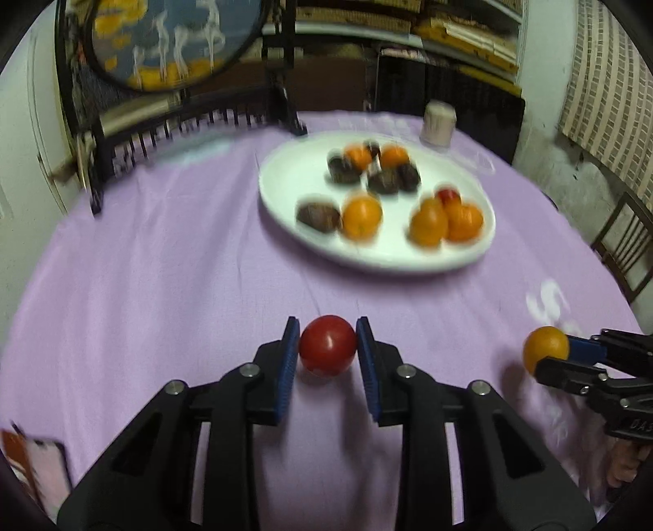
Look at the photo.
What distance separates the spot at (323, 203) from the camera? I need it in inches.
8.3 inches
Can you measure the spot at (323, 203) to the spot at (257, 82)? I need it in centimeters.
100.8 centimeters
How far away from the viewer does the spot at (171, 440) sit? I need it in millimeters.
43 millimeters
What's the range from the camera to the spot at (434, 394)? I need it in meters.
0.065 meters
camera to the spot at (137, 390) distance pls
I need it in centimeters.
11.5 centimeters
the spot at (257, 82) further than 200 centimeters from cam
No
